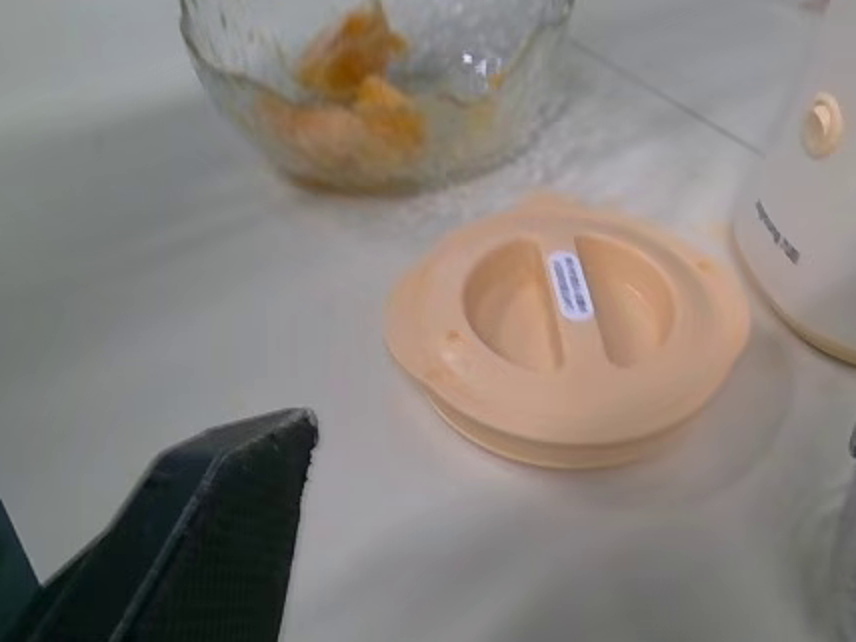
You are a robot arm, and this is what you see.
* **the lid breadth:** 5 inches.
